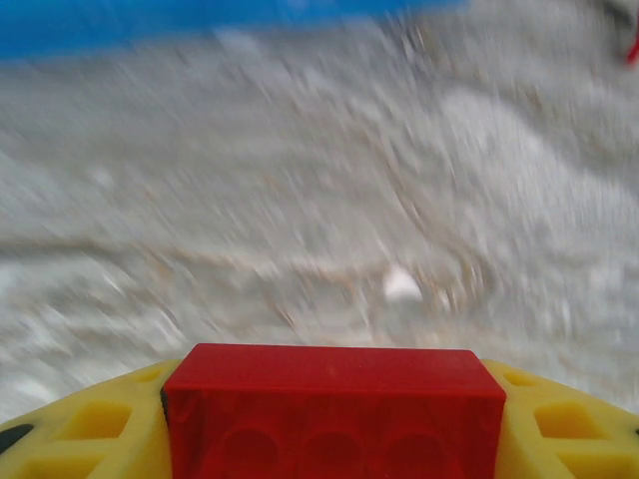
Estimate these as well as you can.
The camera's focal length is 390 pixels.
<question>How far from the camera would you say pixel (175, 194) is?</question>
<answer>22 cm</answer>
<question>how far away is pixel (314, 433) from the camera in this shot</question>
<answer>7 cm</answer>
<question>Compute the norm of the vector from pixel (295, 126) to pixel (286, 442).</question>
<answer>20 cm</answer>
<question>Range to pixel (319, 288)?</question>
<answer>22 cm</answer>
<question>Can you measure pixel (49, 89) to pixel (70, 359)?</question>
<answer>15 cm</answer>
